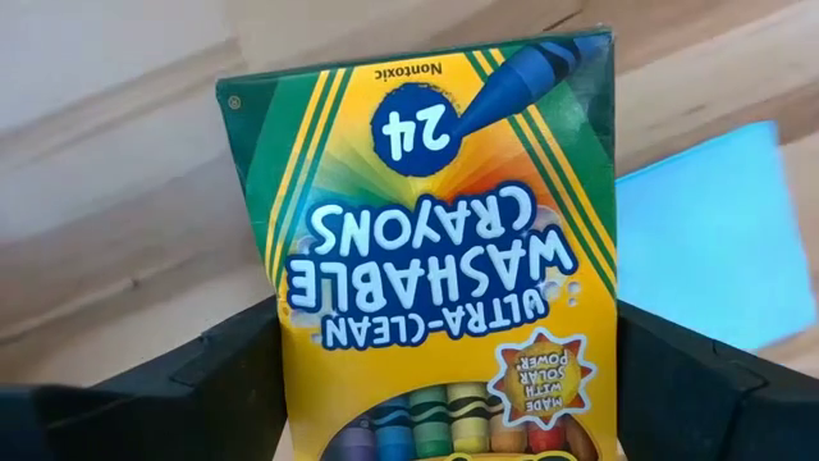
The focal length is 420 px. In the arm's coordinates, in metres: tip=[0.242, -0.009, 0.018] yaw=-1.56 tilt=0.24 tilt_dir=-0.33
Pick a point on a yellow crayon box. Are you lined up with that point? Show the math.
Yellow crayon box: at (442, 243)
Going straight down, the gripper lands at: (450, 307)
Offset right in the picture ≈ -0.007 m
Offset up in the picture ≈ 0.021 m
Picture right, in the arm's axes = (cos(yaw), sin(yaw)) = (cos(-1.56), sin(-1.56)) = (0.011, -1.000)
Picture up, in the arm's axes = (-sin(yaw), cos(yaw)) = (1.000, 0.011)
Move = offset right × picture right + offset up × picture up = -0.007 × (0.011, -1.000) + 0.021 × (1.000, 0.011) = (0.021, 0.007) m
Target = tip + move = (0.242, -0.009) + (0.021, 0.007) = (0.263, -0.002) m
Distance to move = √(0.021² + 0.007²) = 0.022 m
Lined up (within 0.02 m)? 0.022 ≥ 0.02, so no
